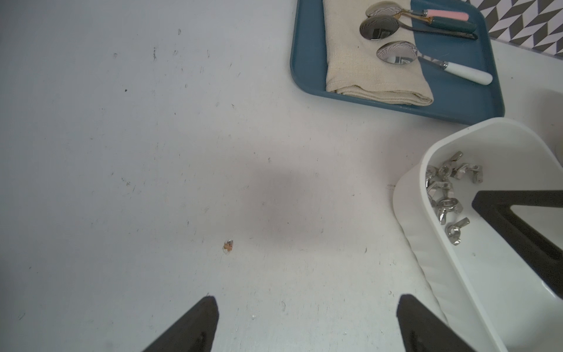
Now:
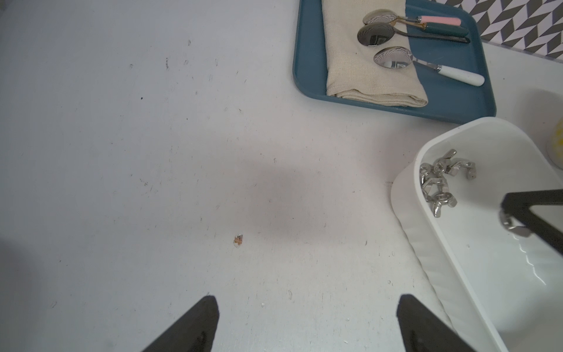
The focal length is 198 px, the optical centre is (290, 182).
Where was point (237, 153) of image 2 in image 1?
[229, 152]
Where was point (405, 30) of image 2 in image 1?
[410, 24]
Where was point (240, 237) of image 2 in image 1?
[230, 243]
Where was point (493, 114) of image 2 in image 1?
[502, 115]
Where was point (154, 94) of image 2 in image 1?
[139, 86]
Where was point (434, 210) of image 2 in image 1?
[439, 217]
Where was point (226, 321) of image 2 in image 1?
hidden
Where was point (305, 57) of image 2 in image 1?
[304, 50]
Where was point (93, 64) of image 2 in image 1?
[73, 53]
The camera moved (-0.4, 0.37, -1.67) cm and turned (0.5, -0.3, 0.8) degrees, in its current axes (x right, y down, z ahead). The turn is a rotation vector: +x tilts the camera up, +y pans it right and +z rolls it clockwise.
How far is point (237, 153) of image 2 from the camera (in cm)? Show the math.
In image 1: (229, 152)
Lens distortion: small
With the camera's turn undone = (229, 152) rotated by (-0.5, 0.3, -0.8) degrees = (230, 155)
Disparity in x = 230 - 237 = -7 px, too small to triangulate
Depth ≈ 24.2 cm
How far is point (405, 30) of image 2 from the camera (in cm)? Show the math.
In image 1: (410, 24)
Lens distortion: small, but non-square pixels can throw off triangulation
Depth ≈ 32.0 cm
